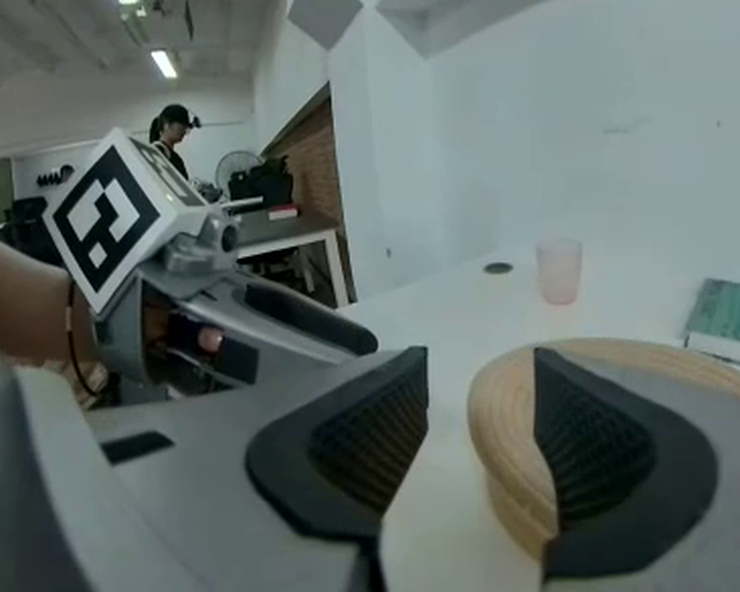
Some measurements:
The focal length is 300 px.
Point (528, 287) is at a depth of 52.6 cm.
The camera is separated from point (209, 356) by 15.4 cm.
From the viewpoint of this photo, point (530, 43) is 40.9 cm away.
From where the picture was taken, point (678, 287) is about 34.4 cm away.
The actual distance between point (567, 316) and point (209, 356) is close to 45.1 cm.
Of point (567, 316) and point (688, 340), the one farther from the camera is point (567, 316).
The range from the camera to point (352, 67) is 80.7 cm.
